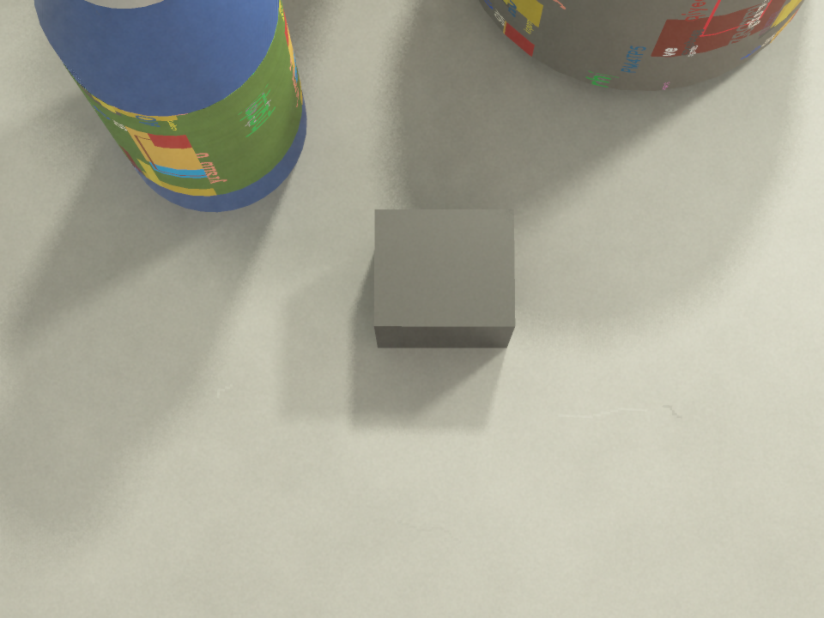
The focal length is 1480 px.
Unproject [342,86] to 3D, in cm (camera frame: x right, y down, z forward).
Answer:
(-1.6, -5.2, 34.9)

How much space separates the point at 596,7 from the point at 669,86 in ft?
0.152

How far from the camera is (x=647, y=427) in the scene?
1.096ft

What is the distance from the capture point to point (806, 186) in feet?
1.129

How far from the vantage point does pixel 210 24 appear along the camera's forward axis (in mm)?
252

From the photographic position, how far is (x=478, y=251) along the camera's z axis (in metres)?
0.312

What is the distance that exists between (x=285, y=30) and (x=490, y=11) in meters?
0.070

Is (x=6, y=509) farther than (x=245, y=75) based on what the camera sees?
Yes

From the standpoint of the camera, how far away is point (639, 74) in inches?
13.04

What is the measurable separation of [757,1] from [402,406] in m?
0.117

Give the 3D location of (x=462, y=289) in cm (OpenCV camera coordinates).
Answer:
(1.1, -0.4, 31.0)

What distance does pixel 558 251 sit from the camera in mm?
341

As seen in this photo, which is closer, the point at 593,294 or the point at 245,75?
the point at 245,75

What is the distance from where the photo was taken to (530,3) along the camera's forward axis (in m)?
0.318

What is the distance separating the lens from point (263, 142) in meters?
0.310

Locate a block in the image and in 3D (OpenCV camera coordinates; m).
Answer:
(444, 278), at (0.007, -0.006, 0.311)
